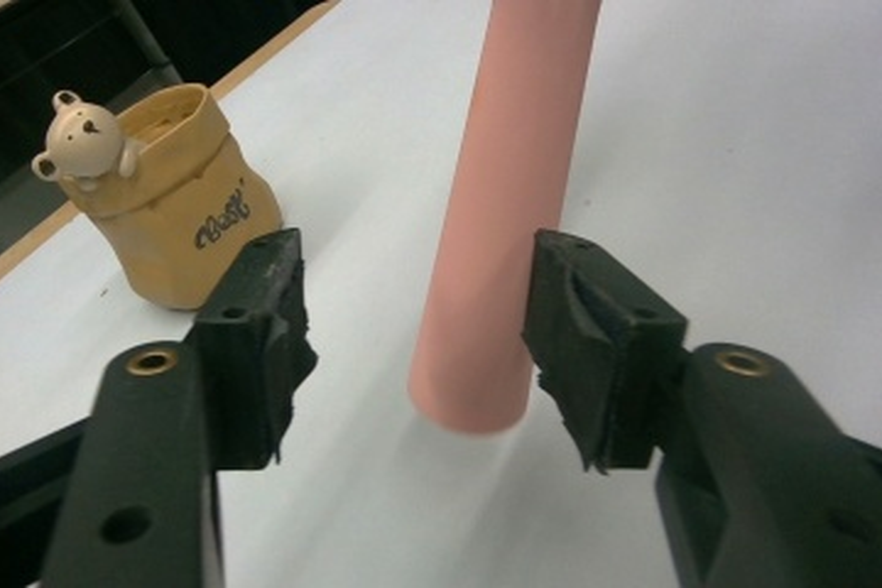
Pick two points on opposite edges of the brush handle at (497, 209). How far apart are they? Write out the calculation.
Actual span ≈ 2.9 cm
Opposite edges: (448, 201), (559, 221)
Span in the image = √((559 − 448)² + (221 − 201)²) = 113 px
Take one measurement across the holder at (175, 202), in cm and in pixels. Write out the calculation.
Actual span ≈ 7.4 cm
Opposite edges: (96, 227), (224, 116)
Span in the image = √((224 − 96)² + (227 − 116)²) = 169 px
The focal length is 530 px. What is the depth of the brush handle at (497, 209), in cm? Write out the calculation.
Distance from the camera = focal length × actual span ÷ span in the image = 530 × 2.9 ÷ 113 = 13.6 cm
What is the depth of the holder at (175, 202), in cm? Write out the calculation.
Distance from the camera = focal length × actual span ÷ span in the image = 530 × 7.4 ÷ 169 = 23.2 cm
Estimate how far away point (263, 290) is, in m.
0.090
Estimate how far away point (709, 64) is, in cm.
25.7
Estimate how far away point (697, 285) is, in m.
0.176
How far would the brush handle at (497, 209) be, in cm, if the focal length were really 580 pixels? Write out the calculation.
Distance from the camera = focal length × actual span ÷ span in the image = 580 × 2.9 ÷ 113 = 14.9 cm
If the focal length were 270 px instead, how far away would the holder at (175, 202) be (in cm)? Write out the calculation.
Distance from the camera = focal length × actual span ÷ span in the image = 270 × 7.4 ÷ 169 = 11.8 cm
